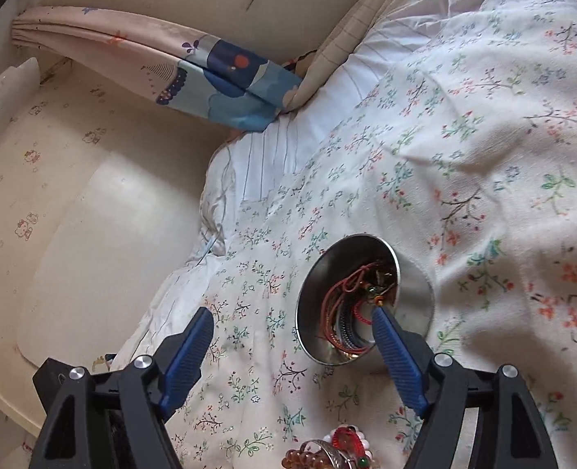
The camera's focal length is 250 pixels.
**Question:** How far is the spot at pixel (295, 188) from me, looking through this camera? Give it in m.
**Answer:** ~0.490 meters

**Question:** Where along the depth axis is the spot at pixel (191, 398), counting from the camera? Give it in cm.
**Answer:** ~35.5 centimeters

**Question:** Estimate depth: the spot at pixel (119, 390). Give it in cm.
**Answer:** ~5.2 centimeters

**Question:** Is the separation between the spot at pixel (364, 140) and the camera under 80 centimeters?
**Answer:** Yes

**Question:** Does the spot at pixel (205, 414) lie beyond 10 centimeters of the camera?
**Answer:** Yes

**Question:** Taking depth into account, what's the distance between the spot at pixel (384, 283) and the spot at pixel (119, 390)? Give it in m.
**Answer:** ~0.173 meters

